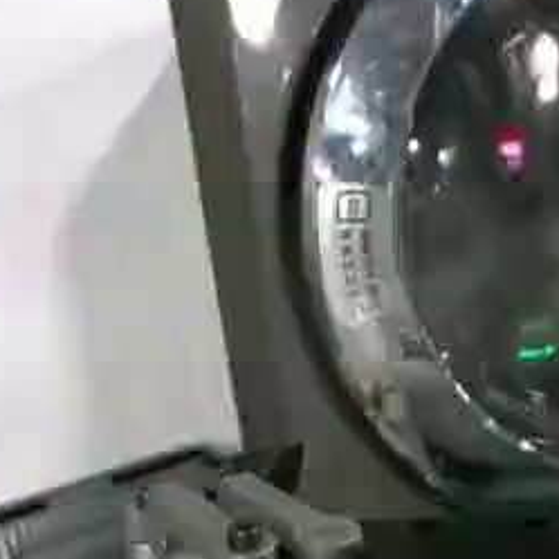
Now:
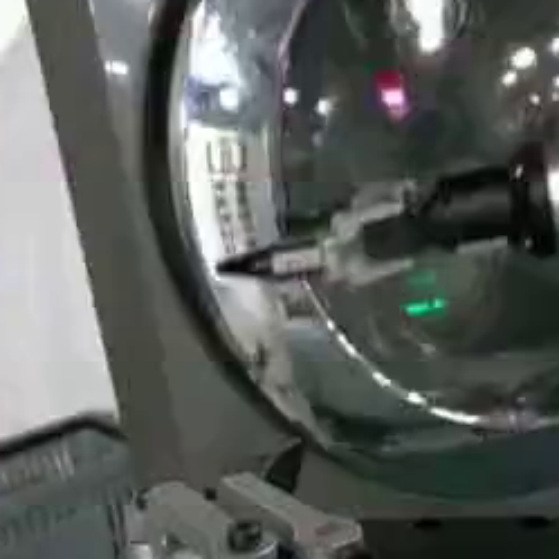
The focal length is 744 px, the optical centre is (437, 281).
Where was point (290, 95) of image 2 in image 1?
[413, 149]
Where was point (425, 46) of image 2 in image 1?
[543, 100]
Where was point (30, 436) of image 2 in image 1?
[146, 463]
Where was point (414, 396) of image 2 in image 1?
[522, 439]
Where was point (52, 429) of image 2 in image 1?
[166, 458]
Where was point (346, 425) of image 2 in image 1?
[455, 463]
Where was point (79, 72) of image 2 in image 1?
[224, 131]
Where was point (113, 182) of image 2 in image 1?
[247, 231]
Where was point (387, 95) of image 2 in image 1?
[505, 147]
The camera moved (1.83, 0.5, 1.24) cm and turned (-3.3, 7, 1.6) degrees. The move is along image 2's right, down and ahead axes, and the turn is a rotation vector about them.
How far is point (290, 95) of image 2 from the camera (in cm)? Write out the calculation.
In image 1: (413, 149)
Lens distortion: small
With the camera's turn undone = (413, 149) rotated by (3.3, -7, -1.6) degrees = (316, 104)
Disparity in x = 316 - 290 = 26 px
Pixels from centre = 316 - 437 = -121 px
Depth = (focal length · move right - pixels from centre · move ahead) / disparity = (744 · 1.83 - (-121) · 1.24) / 26 = (1361.52 - (-150.04)) / 26 = 1511.56 / 26 = 58.1 cm
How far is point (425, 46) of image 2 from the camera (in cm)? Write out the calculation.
In image 1: (543, 100)
Lens distortion: small
With the camera's turn undone = (543, 100) rotated by (3.3, -7, -1.6) degrees = (447, 54)
Disparity in x = 447 - 425 = 22 px
Pixels from centre = 447 - 437 = 10 px
Depth = (focal length · move right - pixels from centre · move ahead) / disparity = (744 · 1.83 - 10 · 1.24) / 22 = (1361.52 - 12.4) / 22 = 1349.12 / 22 = 61.3 cm
